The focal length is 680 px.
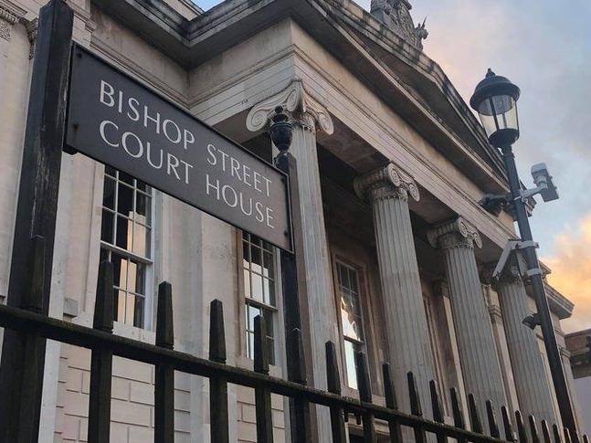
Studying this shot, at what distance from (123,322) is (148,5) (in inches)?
211

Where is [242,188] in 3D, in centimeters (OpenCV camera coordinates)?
(-24, -15, 310)

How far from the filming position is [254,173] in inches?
128

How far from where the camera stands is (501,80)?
781cm

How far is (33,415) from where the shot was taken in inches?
71.4

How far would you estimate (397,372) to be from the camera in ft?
37.9

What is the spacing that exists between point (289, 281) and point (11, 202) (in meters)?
6.20

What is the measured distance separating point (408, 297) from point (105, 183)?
5461 mm

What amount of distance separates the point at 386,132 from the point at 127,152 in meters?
11.3

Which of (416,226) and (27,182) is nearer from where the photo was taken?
(27,182)

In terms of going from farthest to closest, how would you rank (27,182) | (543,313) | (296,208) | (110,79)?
(543,313) > (296,208) > (110,79) > (27,182)

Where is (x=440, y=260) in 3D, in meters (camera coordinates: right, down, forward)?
(4.13, 1.12, 19.17)

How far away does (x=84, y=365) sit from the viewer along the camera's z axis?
879 cm

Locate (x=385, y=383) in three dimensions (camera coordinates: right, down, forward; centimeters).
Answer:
(39, 69, 288)

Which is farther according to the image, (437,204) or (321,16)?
(437,204)

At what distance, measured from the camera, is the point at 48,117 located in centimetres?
213

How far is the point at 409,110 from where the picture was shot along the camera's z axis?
14348mm

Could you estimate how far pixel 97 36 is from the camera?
10.7 metres

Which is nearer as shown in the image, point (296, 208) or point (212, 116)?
point (296, 208)

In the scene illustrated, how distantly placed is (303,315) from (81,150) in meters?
1.60

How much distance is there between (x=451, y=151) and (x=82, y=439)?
10.9m

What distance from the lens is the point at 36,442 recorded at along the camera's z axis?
1.81 metres

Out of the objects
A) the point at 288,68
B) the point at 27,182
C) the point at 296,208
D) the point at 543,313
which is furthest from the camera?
the point at 288,68
